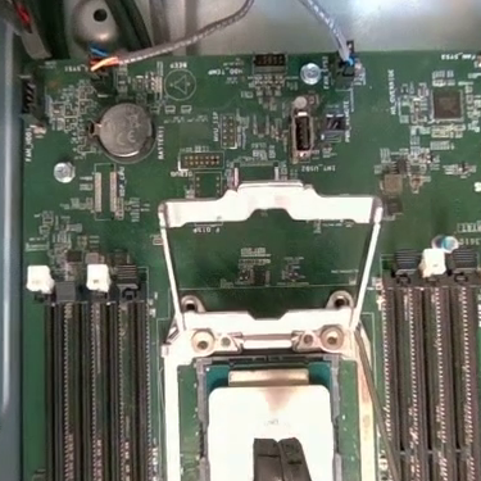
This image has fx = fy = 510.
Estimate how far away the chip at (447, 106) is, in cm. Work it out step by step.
Actual size ≈ 1.3 cm
Endpoints: (447, 87), (447, 119)
Apparent size = 119 - 87 = 32 px
Depth = focal length × actual size / apparent size = 510 × 1.3 / 32 = 20.7 cm
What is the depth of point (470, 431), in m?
0.186
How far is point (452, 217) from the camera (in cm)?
19.4
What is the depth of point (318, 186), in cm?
19.5
